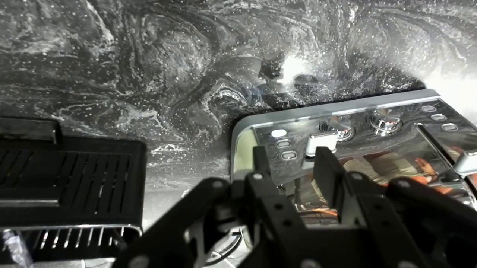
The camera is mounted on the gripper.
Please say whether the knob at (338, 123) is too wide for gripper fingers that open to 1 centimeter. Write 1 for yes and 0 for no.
1
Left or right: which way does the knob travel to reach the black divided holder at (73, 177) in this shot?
left
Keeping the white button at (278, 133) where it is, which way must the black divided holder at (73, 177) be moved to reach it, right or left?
right
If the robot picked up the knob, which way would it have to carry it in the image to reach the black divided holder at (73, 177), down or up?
down
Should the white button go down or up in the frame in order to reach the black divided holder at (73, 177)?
down
